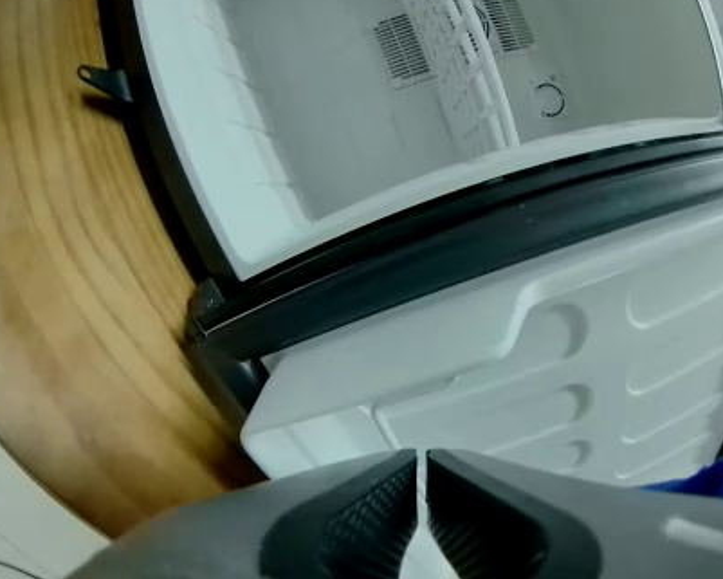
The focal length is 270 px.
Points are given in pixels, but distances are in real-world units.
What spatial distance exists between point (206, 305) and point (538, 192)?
21.6 cm

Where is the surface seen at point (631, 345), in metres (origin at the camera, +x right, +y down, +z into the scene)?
(0.166, 0.033, 0.115)

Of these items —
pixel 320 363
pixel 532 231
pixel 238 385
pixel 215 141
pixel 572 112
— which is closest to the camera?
pixel 532 231

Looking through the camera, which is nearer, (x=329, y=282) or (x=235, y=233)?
(x=329, y=282)

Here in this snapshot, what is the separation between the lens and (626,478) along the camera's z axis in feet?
0.46

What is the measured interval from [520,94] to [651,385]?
37.0cm

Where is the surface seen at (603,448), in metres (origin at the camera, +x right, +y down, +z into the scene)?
(0.183, 0.124, 0.138)

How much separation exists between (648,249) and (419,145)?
306mm

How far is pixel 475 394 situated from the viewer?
14.6 centimetres

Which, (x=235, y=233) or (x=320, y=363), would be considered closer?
(x=320, y=363)

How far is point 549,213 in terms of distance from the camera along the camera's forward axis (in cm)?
10.5

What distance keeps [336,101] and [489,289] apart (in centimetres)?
34.5

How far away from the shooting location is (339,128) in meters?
0.34

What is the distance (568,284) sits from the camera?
9.8 cm

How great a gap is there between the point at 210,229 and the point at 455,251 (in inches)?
6.63

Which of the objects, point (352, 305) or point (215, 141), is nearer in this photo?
point (352, 305)

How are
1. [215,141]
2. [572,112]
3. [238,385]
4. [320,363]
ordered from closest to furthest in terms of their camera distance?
[320,363] → [238,385] → [215,141] → [572,112]

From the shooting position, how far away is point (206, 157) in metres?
0.19

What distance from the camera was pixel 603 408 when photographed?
0.13 metres

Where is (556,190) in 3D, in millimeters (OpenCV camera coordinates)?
(87, -49, 103)

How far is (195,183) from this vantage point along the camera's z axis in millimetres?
179

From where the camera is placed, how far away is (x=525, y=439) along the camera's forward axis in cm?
14.8

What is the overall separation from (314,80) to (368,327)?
1.178 ft
